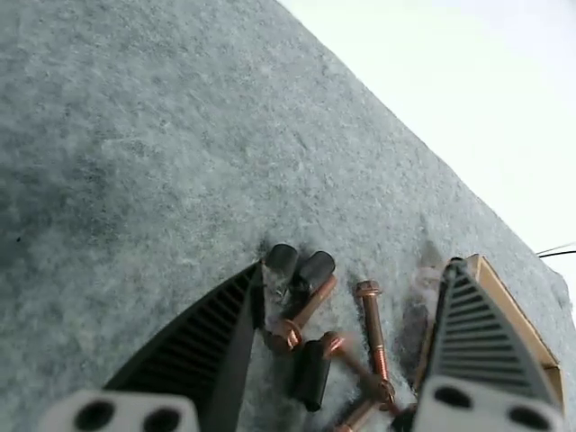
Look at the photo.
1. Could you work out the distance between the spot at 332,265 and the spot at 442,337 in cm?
Around 16.8 cm.
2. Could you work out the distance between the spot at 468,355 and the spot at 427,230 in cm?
Around 34.2 cm.
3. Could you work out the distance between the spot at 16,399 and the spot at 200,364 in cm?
Around 9.0 cm.
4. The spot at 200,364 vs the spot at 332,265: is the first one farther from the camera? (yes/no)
no
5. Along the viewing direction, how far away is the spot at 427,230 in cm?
I'd estimate 41.5 cm.
